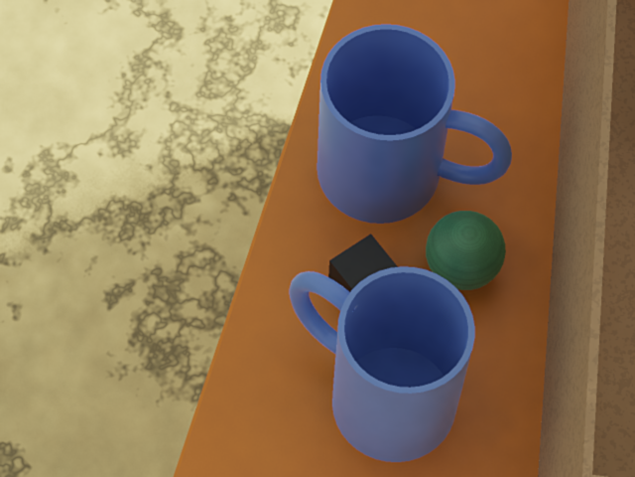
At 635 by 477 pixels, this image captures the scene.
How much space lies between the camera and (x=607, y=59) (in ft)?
2.760

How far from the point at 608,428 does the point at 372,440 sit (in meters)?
0.128

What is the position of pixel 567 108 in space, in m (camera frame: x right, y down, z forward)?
(0.138, -0.072, 0.995)

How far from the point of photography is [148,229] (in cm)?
192.3

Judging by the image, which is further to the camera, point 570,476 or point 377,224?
point 377,224

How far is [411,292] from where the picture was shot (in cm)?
88.9

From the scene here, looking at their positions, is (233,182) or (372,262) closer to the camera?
(372,262)

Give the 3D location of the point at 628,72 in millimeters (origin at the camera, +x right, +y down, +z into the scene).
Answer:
(179, -96, 1033)

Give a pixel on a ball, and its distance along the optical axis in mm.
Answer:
(465, 249), 940 mm

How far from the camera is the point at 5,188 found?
194.1 cm

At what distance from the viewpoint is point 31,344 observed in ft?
6.112

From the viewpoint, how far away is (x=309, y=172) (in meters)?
1.004

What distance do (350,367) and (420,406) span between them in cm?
4.0

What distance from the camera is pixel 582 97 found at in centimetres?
91.8

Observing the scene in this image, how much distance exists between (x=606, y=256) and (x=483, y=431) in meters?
0.123

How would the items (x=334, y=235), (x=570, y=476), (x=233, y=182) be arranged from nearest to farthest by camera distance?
(x=570, y=476) < (x=334, y=235) < (x=233, y=182)

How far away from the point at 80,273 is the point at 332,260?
3.226 feet

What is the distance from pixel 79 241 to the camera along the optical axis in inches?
75.40
